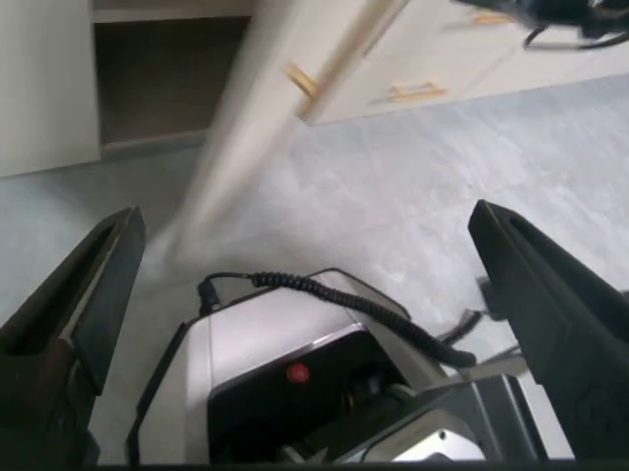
Tell me which of the spot at (450,225) and the spot at (72,123) is more distant from the lens.
Answer:
the spot at (450,225)
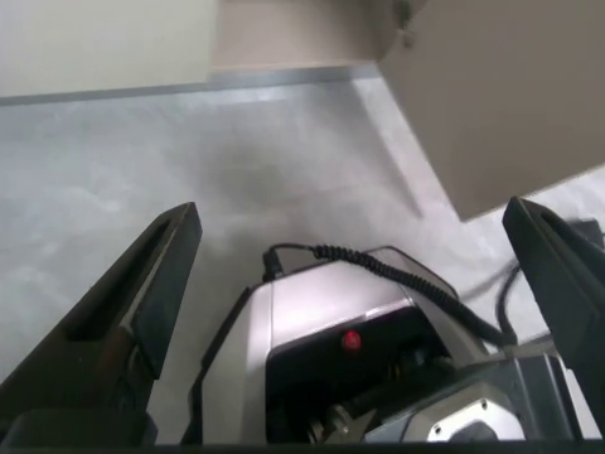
Tell me which of the spot at (146,197) and the spot at (407,346) is more distant from the lens.
Answer:
the spot at (146,197)
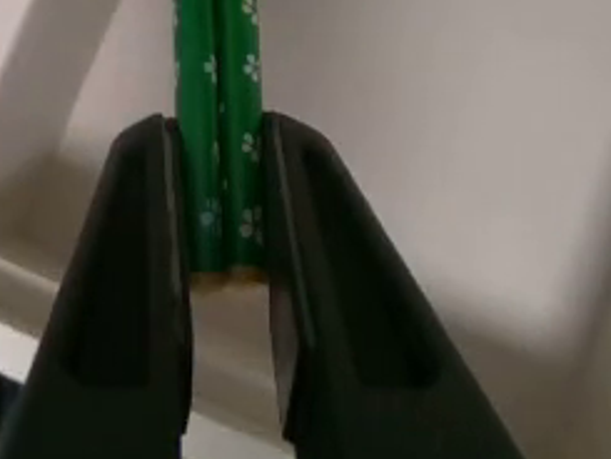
Tell me which of the spot at (48,68) and the spot at (342,103) is more distant from the lens.
Answer:
the spot at (342,103)
